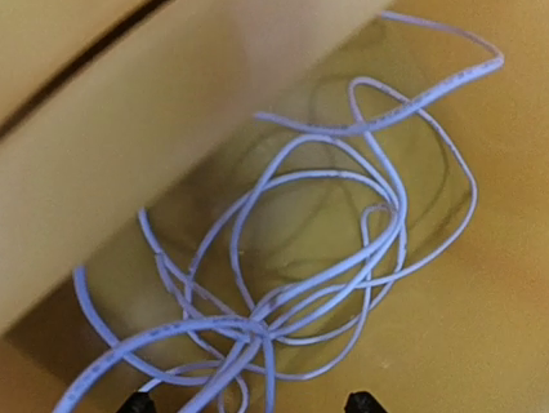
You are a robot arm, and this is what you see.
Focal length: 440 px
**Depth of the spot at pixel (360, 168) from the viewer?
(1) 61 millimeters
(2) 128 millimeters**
(2)

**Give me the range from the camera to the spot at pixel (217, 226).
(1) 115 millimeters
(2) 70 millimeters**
(1)

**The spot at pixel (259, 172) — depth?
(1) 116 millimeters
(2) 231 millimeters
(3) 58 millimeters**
(1)

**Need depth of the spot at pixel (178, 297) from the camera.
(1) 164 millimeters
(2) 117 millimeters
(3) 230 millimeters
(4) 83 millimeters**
(2)

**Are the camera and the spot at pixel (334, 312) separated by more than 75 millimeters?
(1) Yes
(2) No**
(1)

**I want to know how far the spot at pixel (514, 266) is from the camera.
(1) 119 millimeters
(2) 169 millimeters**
(1)

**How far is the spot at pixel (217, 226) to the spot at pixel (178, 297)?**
23 millimeters

